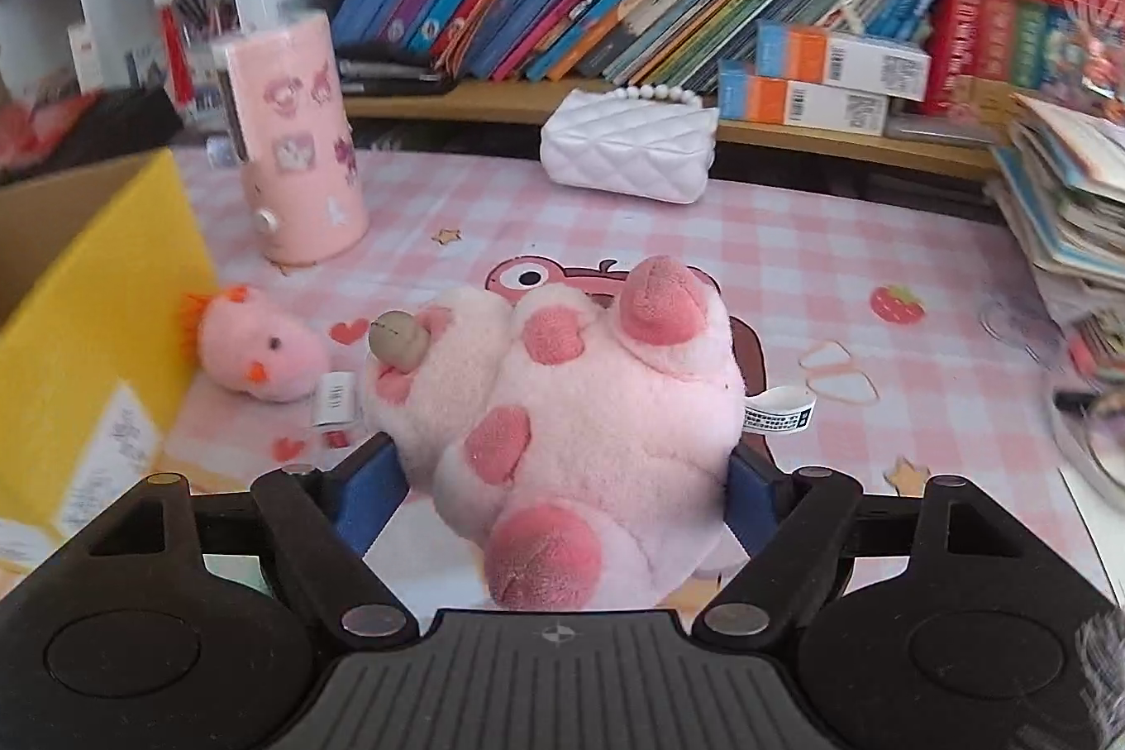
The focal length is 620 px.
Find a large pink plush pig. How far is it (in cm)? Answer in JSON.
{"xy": [577, 406], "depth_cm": 11.3}
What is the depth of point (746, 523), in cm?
10.4
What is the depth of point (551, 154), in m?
0.44
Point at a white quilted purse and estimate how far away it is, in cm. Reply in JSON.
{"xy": [629, 145], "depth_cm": 41.4}
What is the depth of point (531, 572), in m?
0.10
